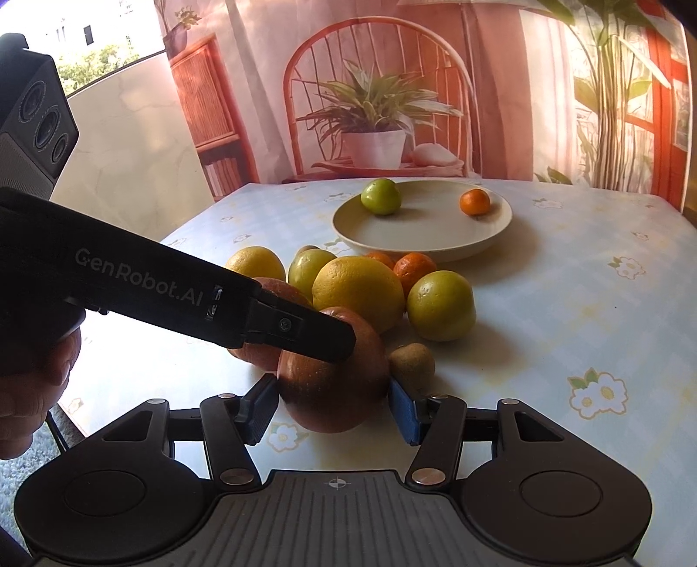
[request] the camera and the surface at (461, 431) more than 5.9 cm apart?
[reply] Yes.
[request] Compute the depth difference, the surface at (137, 135) minus the surface at (396, 220). Measure in centimetres.
[reply] About 46.5 cm.
[request] distance from camera to the surface at (232, 446)? Measure in centimetres.
[reply] About 6.9 cm.
[request] Tell me how far it is between the surface at (461, 431) and the surface at (275, 309). Measure in centimetres.
[reply] About 7.2 cm.
[request] How far does the camera sit from the surface at (275, 309)? Measure in centimetres.
[reply] About 11.3 cm.
[request] Is the surface at (503, 183) farther from the camera than the surface at (526, 210)?
[reply] Yes.
[request] Give me the direct distance from the surface at (503, 183) to the surface at (396, 220). Measure in centimetres.
[reply] About 21.7 cm.
